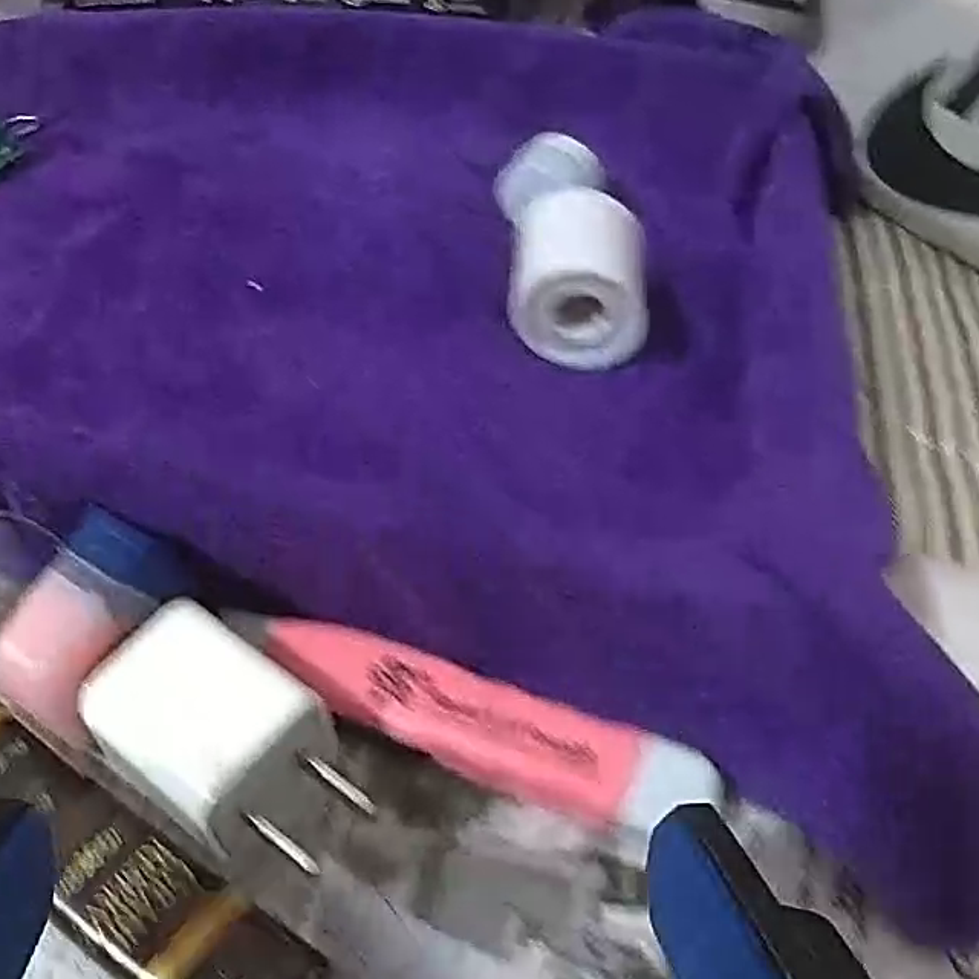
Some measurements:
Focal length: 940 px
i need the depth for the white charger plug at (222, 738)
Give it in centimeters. 13.3 cm.
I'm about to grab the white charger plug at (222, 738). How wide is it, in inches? 1.0 in.
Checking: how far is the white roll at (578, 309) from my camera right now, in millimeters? 198 mm.
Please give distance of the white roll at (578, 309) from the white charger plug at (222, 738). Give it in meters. 0.125 m.
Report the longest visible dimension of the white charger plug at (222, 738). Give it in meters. 0.042 m.
